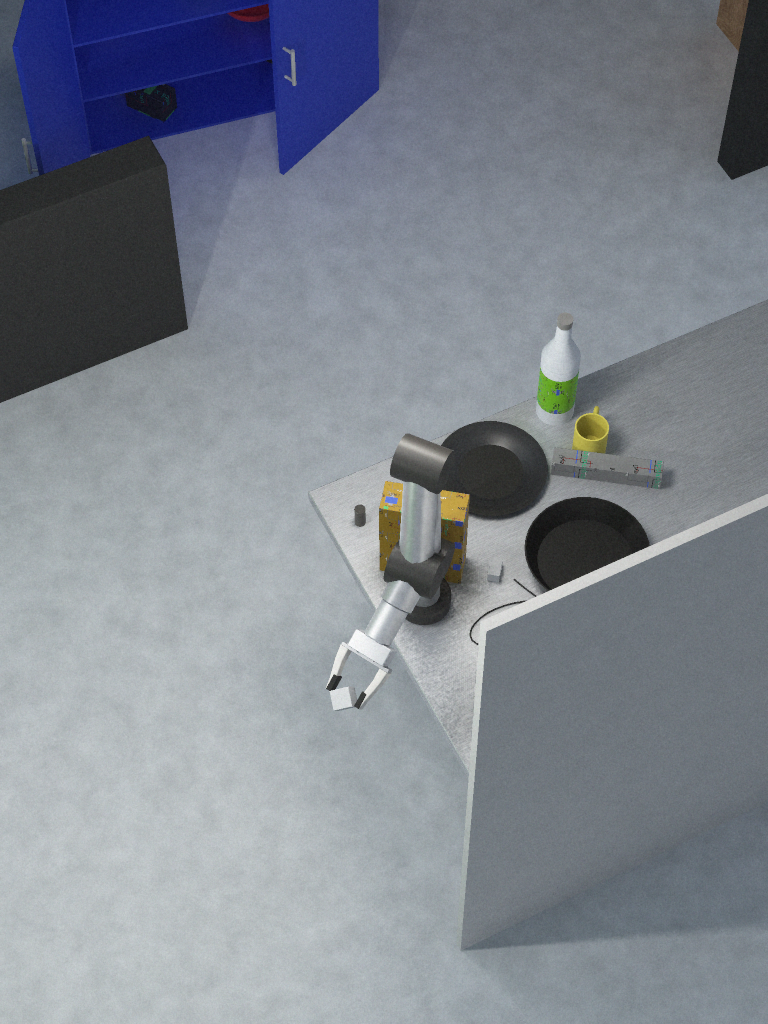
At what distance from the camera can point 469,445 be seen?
4195 millimetres

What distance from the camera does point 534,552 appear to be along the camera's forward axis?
13.297 feet

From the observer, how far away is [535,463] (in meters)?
4.166

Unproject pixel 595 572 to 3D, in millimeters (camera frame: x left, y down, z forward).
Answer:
(-336, 96, 3358)

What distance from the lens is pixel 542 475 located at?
13.603 feet

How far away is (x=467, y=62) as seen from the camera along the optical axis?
5.859 metres

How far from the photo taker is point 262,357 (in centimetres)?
532.1

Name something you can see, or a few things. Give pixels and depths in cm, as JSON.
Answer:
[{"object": "cylinder", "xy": [360, 515], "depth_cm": 406.7}, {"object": "pan", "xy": [580, 539], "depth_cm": 408.2}]

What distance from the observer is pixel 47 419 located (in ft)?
17.129

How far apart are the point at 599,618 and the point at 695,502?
2.428ft

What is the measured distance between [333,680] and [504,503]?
63.3 centimetres

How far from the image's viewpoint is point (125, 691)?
15.811ft

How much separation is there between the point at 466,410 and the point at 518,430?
1037mm

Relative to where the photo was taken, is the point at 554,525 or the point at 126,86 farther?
the point at 126,86

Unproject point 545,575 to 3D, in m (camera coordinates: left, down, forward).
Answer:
(-0.309, 0.121, 4.039)

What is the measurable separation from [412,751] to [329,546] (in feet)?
1.876

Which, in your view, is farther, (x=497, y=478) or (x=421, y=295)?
(x=421, y=295)

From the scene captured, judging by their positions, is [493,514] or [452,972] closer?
[493,514]
